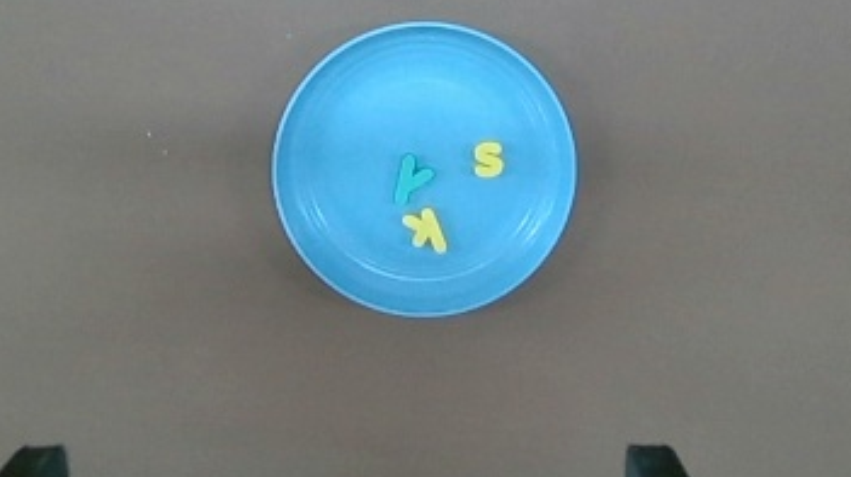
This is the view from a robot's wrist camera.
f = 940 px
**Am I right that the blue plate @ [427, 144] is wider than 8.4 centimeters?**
Yep

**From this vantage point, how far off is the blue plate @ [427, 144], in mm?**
628 millimeters

